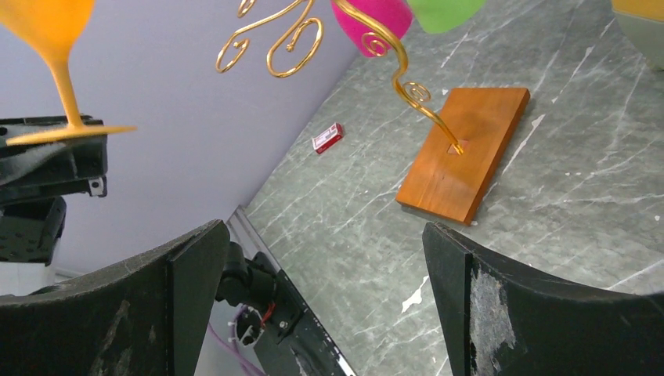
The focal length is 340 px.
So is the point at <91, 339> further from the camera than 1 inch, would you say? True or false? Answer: True.
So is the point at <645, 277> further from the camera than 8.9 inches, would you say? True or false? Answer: True.
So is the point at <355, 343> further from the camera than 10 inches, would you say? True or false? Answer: True.
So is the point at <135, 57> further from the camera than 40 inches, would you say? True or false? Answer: False.
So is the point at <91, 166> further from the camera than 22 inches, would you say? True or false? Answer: False.
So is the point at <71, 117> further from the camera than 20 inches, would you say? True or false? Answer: False.
